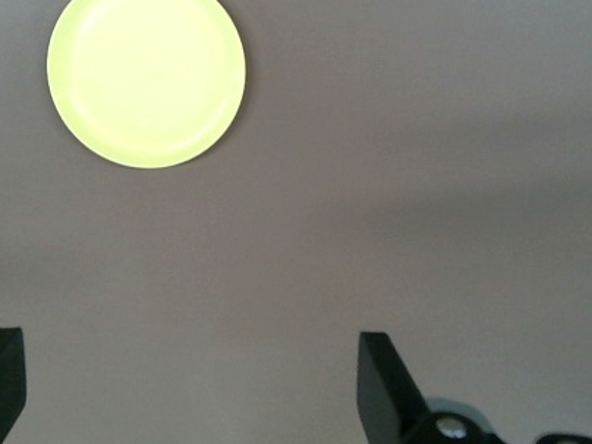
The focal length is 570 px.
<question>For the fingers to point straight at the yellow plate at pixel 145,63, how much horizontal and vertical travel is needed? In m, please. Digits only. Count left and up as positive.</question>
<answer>+0.070, +0.088</answer>
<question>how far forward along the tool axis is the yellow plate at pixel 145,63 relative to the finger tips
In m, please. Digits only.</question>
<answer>0.384</answer>
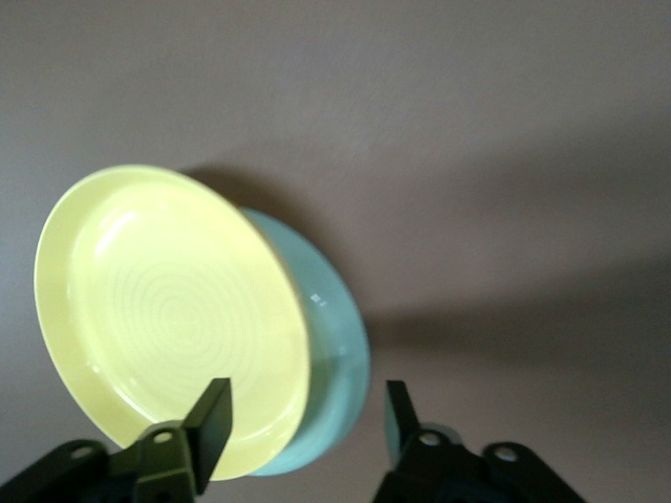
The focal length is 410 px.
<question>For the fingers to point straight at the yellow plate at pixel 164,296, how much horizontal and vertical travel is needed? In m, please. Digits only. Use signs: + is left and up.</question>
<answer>+0.094, +0.024</answer>
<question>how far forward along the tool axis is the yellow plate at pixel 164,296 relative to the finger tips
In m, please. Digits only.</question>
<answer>0.086</answer>
